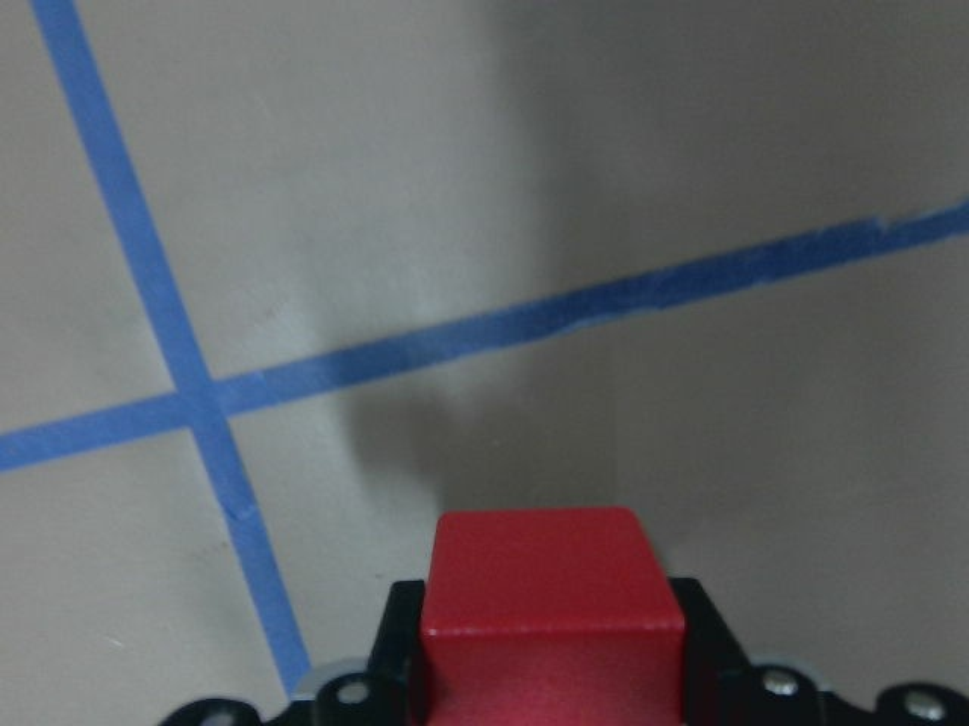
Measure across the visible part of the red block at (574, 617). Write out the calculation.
True span ≈ 4.7 cm
Edge pixels: (423, 617), (683, 617)
Apparent span = 683 - 423 = 260 px
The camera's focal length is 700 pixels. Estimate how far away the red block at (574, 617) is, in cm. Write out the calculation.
Distance = focal length × true span / apparent span = 700 × 4.7 / 260 = 12.7 cm
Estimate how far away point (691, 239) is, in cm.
17.3
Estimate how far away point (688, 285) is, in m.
0.175
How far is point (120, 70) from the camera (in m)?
0.164
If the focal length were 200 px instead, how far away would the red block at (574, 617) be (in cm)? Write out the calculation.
Distance = focal length × true span / apparent span = 200 × 4.7 / 260 = 3.6 cm
